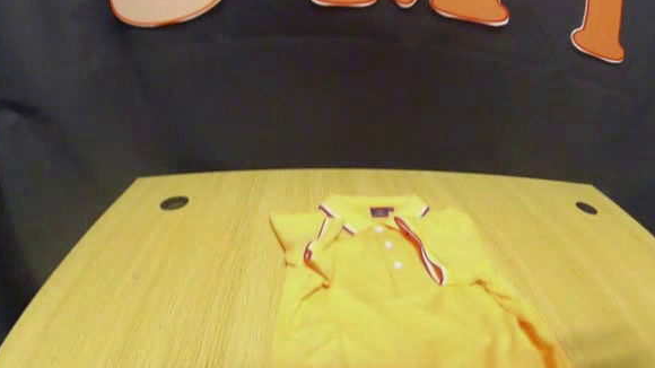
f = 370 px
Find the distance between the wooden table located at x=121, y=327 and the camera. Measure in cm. around 33.3 cm
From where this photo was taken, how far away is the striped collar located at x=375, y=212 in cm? around 59.5 cm
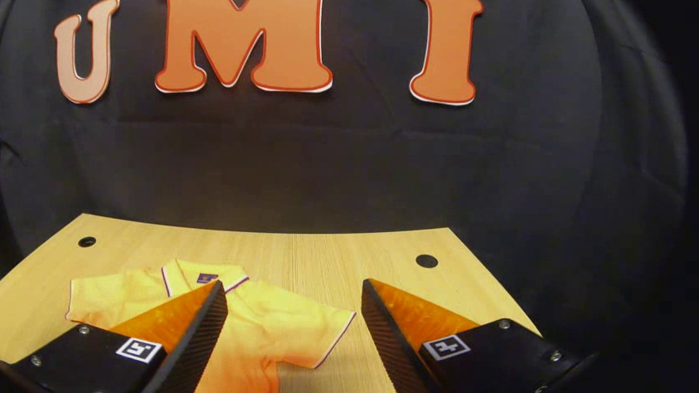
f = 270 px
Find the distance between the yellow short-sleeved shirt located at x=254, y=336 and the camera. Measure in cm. around 32.4 cm
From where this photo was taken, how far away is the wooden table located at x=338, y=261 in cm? around 53.8 cm
